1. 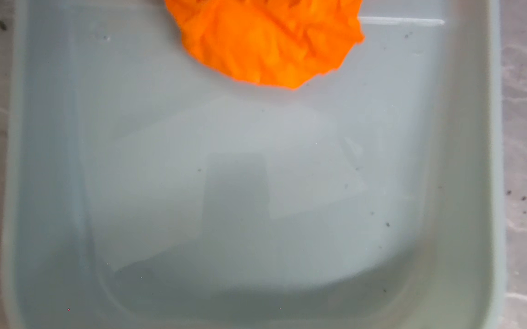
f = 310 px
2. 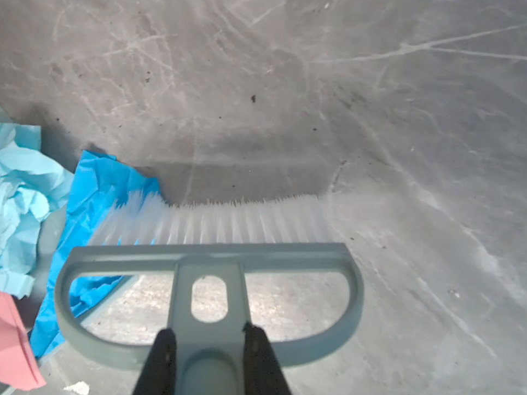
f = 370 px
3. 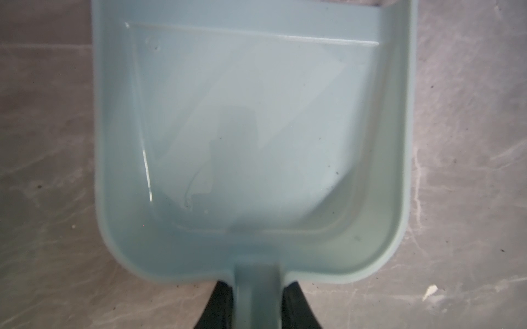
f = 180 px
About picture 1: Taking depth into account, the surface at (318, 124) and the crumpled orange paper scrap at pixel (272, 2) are 0.034 metres apart.
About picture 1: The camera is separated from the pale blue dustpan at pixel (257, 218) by 0.097 metres.
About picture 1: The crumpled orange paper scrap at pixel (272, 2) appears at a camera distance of 0.084 metres.
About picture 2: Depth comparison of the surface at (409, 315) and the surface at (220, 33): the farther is the surface at (409, 315).
